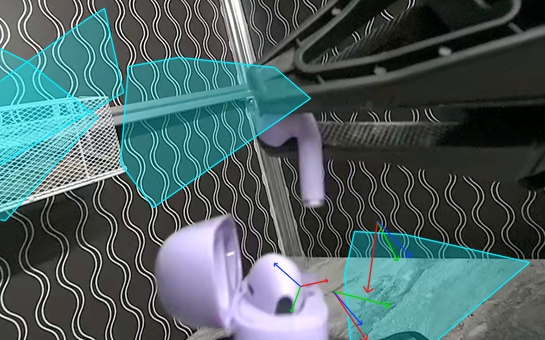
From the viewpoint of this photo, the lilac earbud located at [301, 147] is 11 centimeters away.
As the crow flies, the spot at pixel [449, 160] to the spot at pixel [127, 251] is 70 centimeters.
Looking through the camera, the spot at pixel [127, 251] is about 73 centimeters away.
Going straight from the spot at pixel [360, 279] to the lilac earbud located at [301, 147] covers 70 centimeters.
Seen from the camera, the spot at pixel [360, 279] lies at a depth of 76 centimeters.
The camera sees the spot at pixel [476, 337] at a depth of 53 centimeters.
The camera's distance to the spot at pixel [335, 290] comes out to 75 centimeters.
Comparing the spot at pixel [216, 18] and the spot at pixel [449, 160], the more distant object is the spot at pixel [216, 18].
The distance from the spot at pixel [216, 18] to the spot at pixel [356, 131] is 91 centimeters.
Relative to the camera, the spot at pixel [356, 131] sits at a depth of 11 centimeters.
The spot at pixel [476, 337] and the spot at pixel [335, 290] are 27 centimeters apart.
